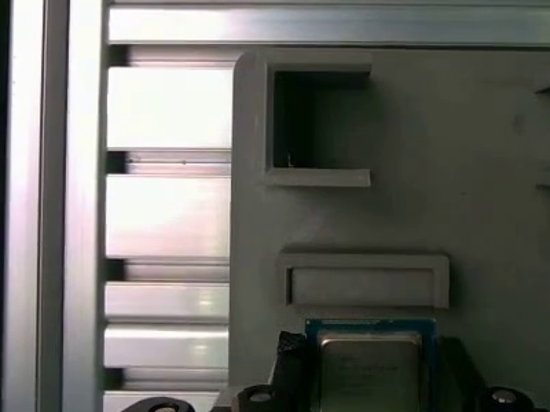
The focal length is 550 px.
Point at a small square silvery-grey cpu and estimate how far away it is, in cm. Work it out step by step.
Location: (371, 370)
Edge pixels: (319, 389), (421, 389)
Size in pixels = 421 - 319 = 102 px
Real size: about 2.8 cm
Depth = focal length * real size / size in pixels = 550 * 2.8 / 102 = 15.1 cm
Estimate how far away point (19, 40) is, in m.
0.202
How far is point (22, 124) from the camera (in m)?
0.201
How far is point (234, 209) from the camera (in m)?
0.194
